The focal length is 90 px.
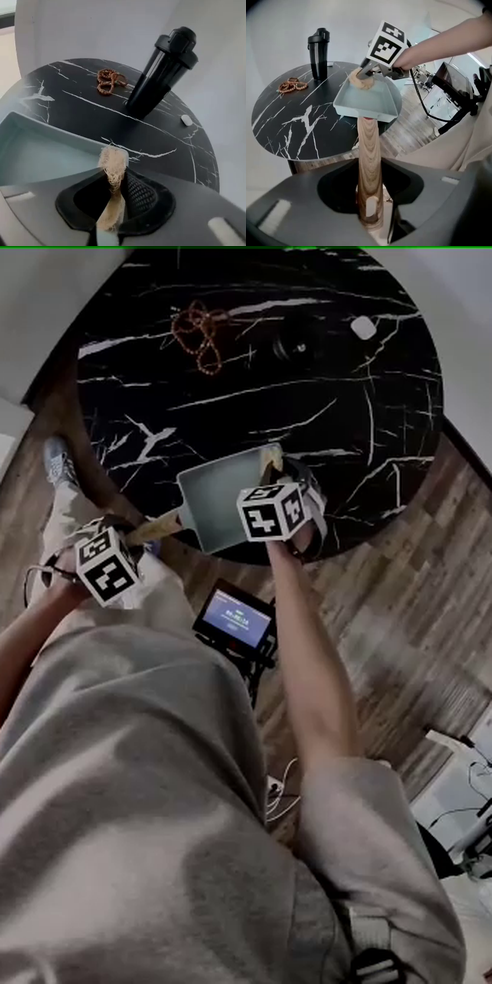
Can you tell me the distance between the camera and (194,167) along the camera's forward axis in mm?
229

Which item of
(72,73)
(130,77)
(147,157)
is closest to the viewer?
(147,157)

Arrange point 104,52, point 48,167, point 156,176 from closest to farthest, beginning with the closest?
point 156,176, point 48,167, point 104,52

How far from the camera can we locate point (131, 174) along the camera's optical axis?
0.085 m

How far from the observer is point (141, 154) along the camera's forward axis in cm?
18.6

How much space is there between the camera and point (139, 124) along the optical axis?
0.237m

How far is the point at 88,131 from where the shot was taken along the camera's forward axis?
0.550ft

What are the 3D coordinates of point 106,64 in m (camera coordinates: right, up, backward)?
(-0.080, 0.284, -0.397)

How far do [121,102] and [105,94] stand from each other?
5.3cm

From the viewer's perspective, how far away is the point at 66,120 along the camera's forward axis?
16.1 cm

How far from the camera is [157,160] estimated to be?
7.61 inches

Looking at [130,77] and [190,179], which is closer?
[190,179]

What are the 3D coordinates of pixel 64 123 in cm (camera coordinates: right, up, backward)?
(-11.1, -0.1, -15.6)

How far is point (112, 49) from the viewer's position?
0.502 m

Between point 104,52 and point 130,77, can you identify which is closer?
point 130,77

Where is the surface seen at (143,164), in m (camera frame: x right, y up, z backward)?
(0.041, -0.082, -0.174)

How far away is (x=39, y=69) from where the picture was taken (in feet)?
0.689

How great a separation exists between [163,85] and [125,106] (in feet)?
0.381

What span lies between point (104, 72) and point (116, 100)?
142mm

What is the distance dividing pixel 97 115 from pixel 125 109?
0.279 ft

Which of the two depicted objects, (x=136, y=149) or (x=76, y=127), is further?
(x=136, y=149)

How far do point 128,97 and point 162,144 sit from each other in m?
0.172

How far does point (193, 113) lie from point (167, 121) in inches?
13.60
